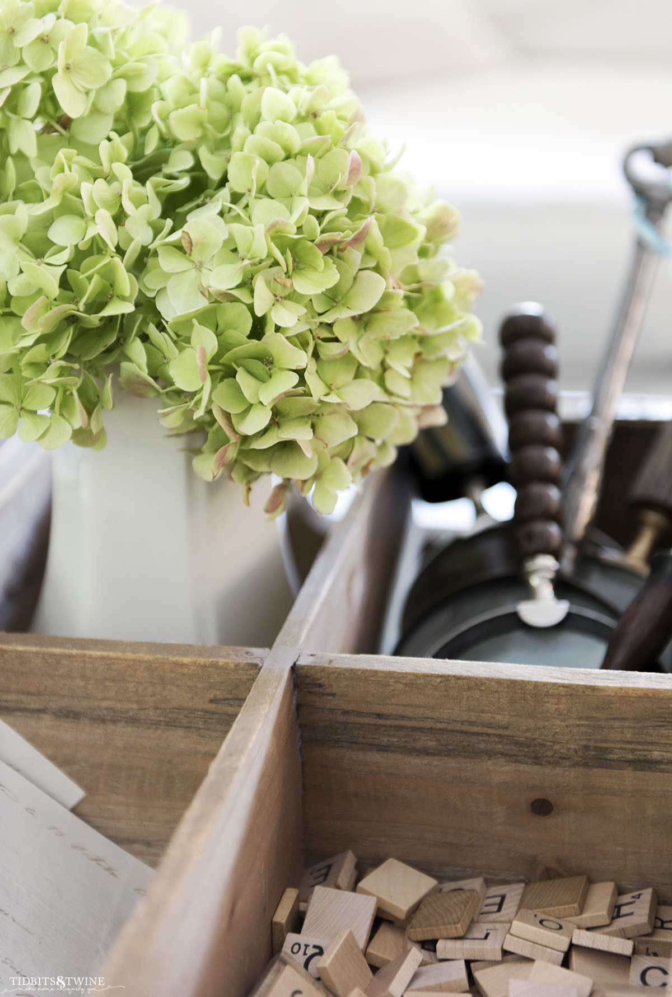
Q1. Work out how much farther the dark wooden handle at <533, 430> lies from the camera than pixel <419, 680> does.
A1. Around 0.154 meters.

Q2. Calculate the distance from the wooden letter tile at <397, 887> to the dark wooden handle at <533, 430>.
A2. Around 0.224 meters.

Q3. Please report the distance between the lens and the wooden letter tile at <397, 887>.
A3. Around 0.351 meters.

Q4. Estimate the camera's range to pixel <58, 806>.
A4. Around 0.371 meters.

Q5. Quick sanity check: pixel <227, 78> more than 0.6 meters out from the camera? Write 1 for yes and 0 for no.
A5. 0

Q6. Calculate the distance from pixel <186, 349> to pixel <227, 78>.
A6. Around 0.094 meters.

